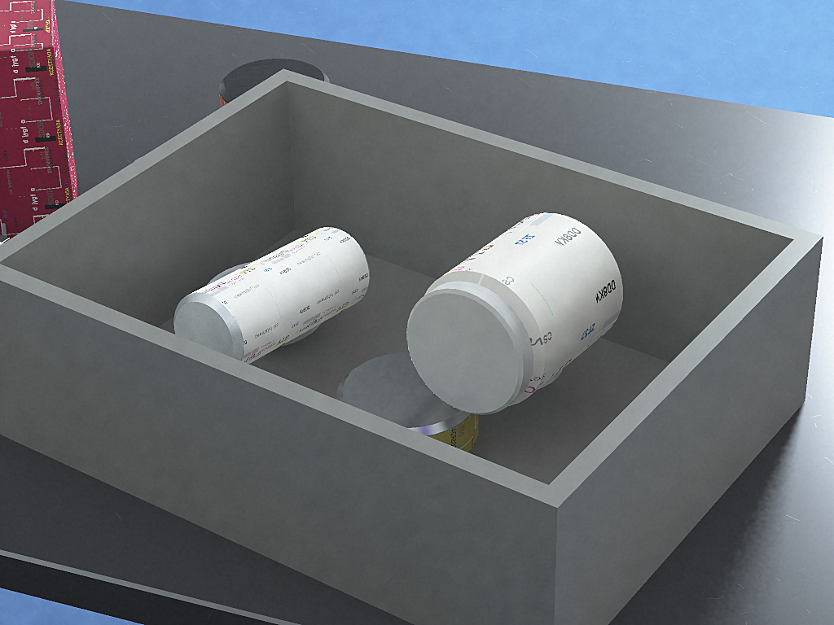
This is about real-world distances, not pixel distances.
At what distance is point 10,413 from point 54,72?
0.25 m

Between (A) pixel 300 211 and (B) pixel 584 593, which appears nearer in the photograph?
(B) pixel 584 593

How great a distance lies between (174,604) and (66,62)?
2.209ft

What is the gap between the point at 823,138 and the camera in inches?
59.79

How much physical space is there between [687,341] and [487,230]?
153mm

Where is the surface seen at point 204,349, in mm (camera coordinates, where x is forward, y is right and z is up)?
(1088, -115, -20)

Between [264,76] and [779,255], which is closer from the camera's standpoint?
[779,255]

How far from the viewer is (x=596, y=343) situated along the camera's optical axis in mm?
1292

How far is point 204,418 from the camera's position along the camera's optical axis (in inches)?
43.31

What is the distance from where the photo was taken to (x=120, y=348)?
1.11 m

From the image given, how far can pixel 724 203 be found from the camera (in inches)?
56.78

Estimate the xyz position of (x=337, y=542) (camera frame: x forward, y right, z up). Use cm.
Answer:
(108.4, -4.3, -12.4)

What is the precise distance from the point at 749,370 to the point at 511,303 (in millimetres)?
142

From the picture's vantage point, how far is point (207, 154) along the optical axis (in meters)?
1.30

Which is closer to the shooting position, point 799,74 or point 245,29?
point 245,29

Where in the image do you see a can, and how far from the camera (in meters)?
(276, 296), 1.193 meters

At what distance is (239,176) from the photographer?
1340mm

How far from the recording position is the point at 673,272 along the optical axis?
4.055 ft
